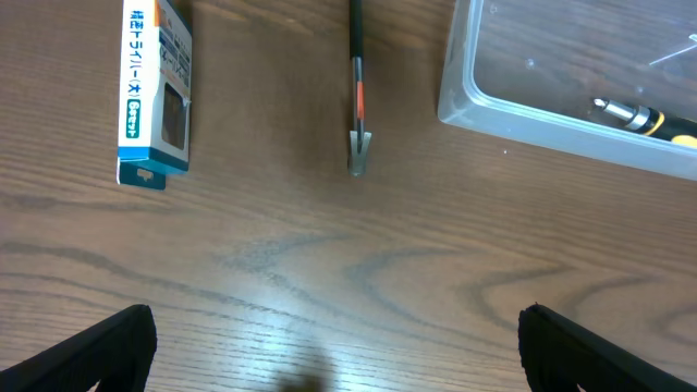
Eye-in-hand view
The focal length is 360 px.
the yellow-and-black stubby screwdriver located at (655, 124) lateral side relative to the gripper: Right
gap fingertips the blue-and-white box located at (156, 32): 255 mm
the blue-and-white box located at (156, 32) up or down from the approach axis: Up
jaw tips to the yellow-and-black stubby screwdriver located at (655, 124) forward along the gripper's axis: 267 mm
